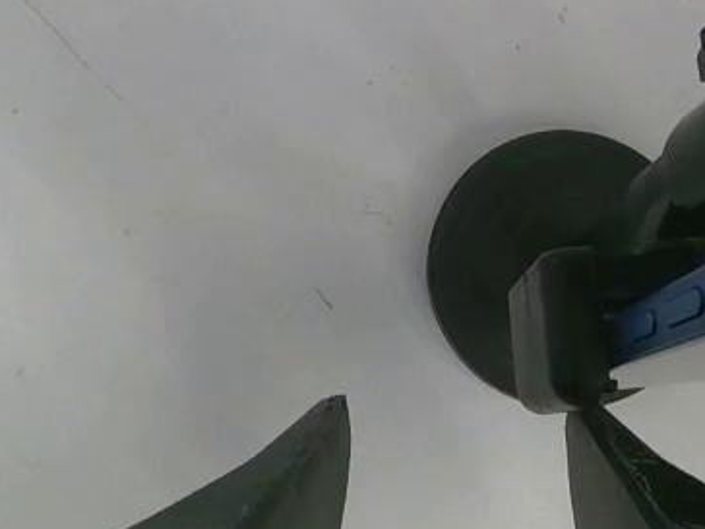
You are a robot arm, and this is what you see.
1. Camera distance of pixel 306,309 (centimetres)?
Pixel 306,309 sits about 30.7 centimeters away.
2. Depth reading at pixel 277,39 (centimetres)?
Looks like 32.6 centimeters.
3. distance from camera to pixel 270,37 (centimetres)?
32.6 centimeters, roughly.
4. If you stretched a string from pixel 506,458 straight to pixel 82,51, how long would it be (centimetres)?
About 23.7 centimeters, straight-line.
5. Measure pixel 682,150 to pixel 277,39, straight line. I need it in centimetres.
Estimated: 21.0 centimeters.
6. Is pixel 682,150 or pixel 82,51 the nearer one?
The closer one is pixel 682,150.
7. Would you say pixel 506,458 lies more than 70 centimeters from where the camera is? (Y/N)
N
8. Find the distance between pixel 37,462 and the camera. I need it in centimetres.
Depth: 30.3 centimeters.
